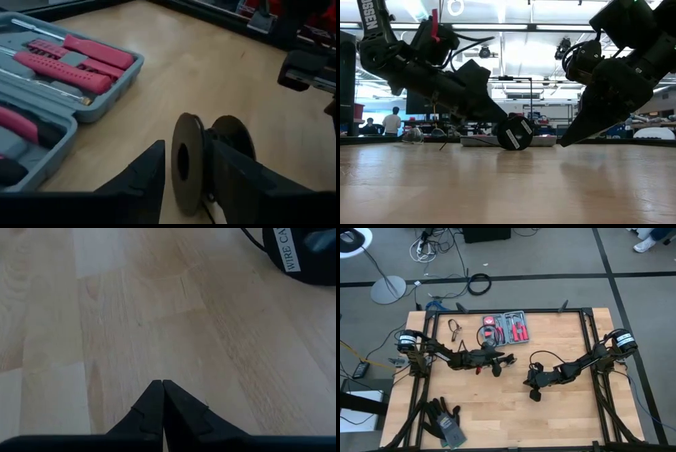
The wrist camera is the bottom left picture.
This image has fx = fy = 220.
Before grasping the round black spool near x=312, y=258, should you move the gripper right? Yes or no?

Yes

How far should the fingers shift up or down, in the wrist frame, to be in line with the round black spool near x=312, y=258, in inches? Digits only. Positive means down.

-2.4

